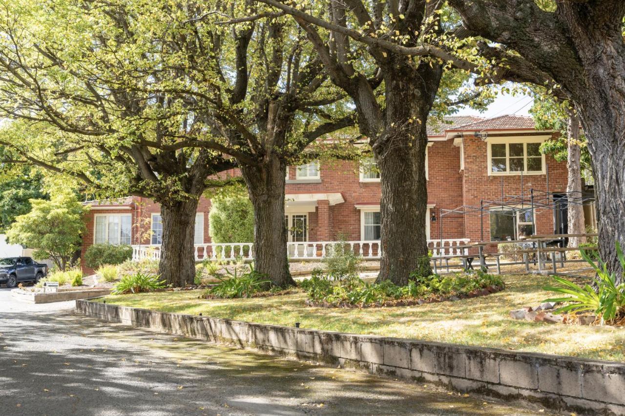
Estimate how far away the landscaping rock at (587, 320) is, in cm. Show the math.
Endpoints: (577, 320), (595, 320)
Real span ≈ 21.1 cm
Span in pixels = 595 − 577 = 18 px
Focal length ≈ 600 px
Depth = focal length × real span / span in pixels = 600 × 21.1 / 18 = 703.3 cm
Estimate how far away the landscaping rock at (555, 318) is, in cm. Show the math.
Endpoints: (544, 316), (563, 320)
Real span ≈ 24.6 cm
Span in pixels = √((563 − 544)² + (320 − 316)²) = 19 px
Depth = focal length × real span / span in pixels = 600 × 24.6 / 19 = 776.8 cm
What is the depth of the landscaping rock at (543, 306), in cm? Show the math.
Endpoints: (533, 308), (554, 307)
Real span ≈ 28.8 cm
Span in pixels = √((554 − 533)² + (308 − 307)²) = 21 px
Depth = focal length × real span / span in pixels = 600 × 28.8 / 21 = 822.9 cm
